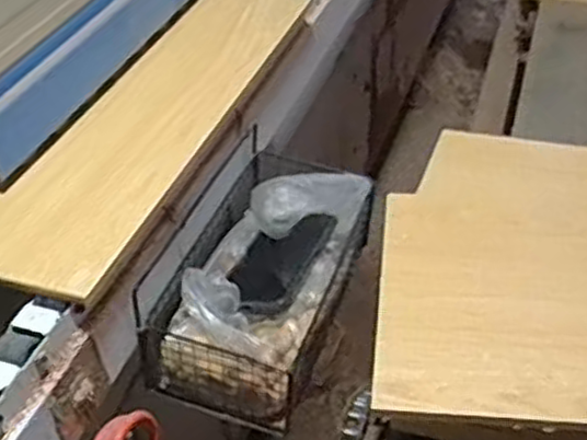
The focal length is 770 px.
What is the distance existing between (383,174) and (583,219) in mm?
1373

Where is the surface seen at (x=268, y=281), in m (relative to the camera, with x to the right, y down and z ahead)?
(-0.025, 0.063, 0.784)

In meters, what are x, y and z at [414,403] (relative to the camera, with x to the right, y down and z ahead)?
(0.077, 0.117, 0.486)

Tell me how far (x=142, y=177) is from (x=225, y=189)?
0.438 feet

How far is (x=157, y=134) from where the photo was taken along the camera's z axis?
68.7 centimetres

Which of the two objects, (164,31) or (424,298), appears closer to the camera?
(424,298)

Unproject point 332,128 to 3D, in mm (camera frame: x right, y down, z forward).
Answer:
(77, -180, 1519)

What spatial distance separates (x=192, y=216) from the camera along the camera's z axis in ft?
2.243

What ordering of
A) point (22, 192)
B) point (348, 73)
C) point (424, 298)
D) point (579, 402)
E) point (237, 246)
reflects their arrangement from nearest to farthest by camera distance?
1. point (579, 402)
2. point (424, 298)
3. point (22, 192)
4. point (237, 246)
5. point (348, 73)

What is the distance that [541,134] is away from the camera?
46.47 inches

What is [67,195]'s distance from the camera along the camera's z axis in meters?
0.623

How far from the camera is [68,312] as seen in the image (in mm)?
551

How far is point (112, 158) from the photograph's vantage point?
0.662 m

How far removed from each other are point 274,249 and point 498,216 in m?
0.242

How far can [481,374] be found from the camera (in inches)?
19.74

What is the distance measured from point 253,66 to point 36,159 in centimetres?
23.2

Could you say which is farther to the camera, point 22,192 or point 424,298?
point 22,192

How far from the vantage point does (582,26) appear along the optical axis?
1.250m

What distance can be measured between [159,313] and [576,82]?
2.620 feet

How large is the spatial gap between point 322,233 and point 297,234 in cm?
2.7

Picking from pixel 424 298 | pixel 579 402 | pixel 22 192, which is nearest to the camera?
pixel 579 402

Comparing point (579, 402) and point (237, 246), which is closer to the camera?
point (579, 402)

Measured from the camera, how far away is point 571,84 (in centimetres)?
115.4
